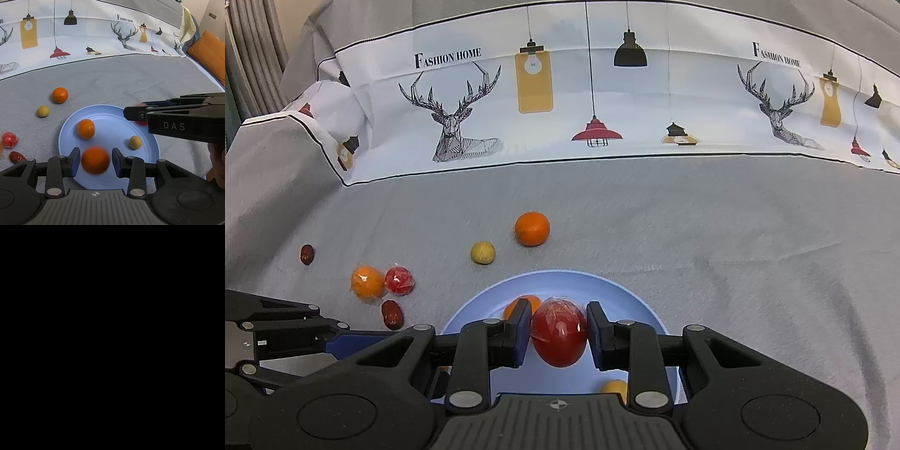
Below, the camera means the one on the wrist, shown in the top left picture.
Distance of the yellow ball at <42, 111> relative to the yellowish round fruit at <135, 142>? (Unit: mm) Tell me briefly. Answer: roughly 207mm
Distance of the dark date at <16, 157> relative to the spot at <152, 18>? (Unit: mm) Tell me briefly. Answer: roughly 941mm
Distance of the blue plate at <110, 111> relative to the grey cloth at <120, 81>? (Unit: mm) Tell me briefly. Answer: roughly 164mm
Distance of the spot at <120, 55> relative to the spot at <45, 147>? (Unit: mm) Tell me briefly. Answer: roughly 513mm
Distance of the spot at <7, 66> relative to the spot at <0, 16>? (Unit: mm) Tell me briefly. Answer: roughly 196mm
